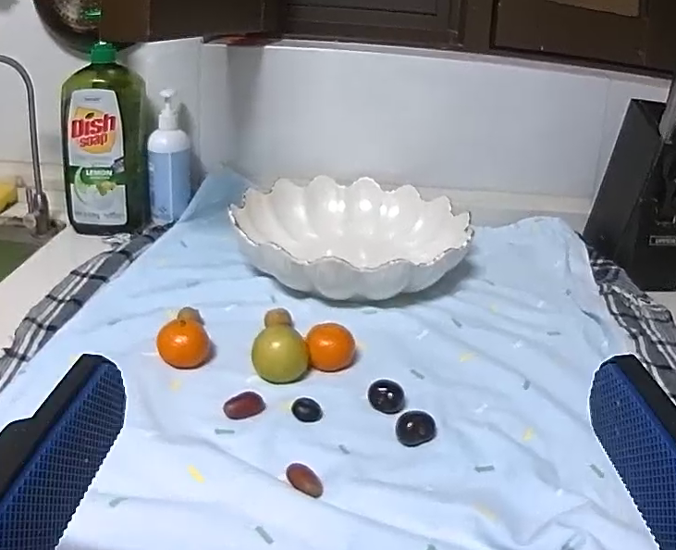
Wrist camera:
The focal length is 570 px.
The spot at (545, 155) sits 78.4 cm from the camera.
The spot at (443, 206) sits 72.5 cm from the camera.
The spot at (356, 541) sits 32.2 cm from the camera.
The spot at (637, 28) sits 75.2 cm from the camera.
